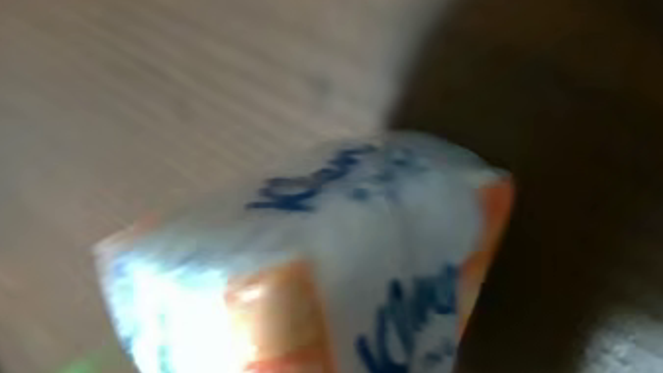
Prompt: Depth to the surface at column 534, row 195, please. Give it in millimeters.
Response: Depth: 86mm.

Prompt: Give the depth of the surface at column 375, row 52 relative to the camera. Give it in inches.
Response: About 3.6in.

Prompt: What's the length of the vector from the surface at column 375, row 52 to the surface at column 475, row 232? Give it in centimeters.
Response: Best guess: 3.3cm.

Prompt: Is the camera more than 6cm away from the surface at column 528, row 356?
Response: Yes

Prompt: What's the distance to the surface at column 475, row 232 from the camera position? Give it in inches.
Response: Around 2.9in.

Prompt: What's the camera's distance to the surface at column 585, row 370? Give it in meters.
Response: 0.094m from the camera.

